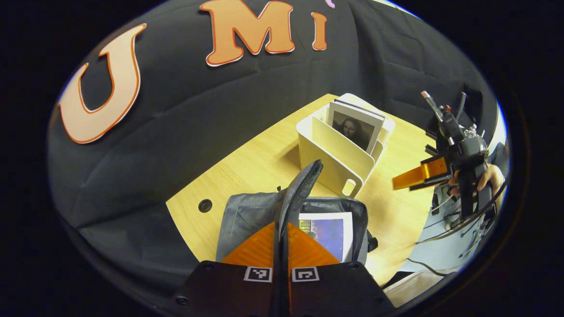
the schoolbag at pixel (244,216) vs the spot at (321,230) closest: the spot at (321,230)
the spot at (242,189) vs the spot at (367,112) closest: the spot at (367,112)
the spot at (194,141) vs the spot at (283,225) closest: the spot at (283,225)
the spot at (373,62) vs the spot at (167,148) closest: the spot at (167,148)
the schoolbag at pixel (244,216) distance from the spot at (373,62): 55 in
